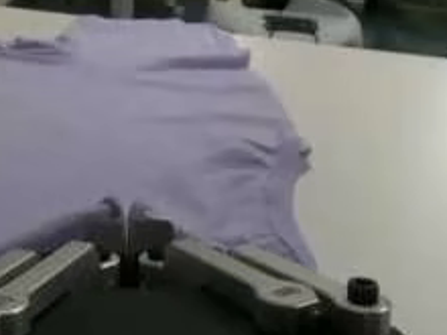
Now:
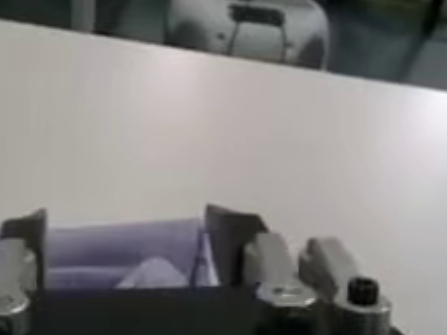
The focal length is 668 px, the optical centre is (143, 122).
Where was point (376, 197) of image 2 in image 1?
[353, 136]
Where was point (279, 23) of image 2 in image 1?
[312, 31]
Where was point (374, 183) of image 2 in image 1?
[353, 126]
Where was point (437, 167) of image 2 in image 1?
[412, 114]
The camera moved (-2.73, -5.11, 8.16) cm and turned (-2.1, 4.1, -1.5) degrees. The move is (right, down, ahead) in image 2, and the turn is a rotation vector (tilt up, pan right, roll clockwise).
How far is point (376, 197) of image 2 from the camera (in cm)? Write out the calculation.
In image 1: (353, 136)
Lens distortion: small
With the camera's turn undone = (353, 136) rotated by (2.1, -4.1, 1.5) degrees = (301, 116)
Disparity in y = 116 - 197 = -81 px
Pixels from centre = 116 - 122 = -6 px
Depth = (focal length * move down - pixels from centre * move ahead) / disparity = (668 * (-5.11) - (-6) * 8.16) / (-81) = (-3413.48 - (-48.96)) / (-81) = -3364.52 / (-81) = 41.5 cm
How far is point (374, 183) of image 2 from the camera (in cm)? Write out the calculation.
In image 1: (353, 126)
Lens distortion: small
With the camera's turn undone = (353, 126) rotated by (2.1, -4.1, 1.5) degrees = (302, 106)
Disparity in y = 106 - 183 = -77 px
Pixels from centre = 106 - 122 = -16 px
Depth = (focal length * move down - pixels from centre * move ahead) / disparity = (668 * (-5.11) - (-16) * 8.16) / (-77) = (-3413.48 - (-130.56)) / (-77) = -3282.92 / (-77) = 42.6 cm
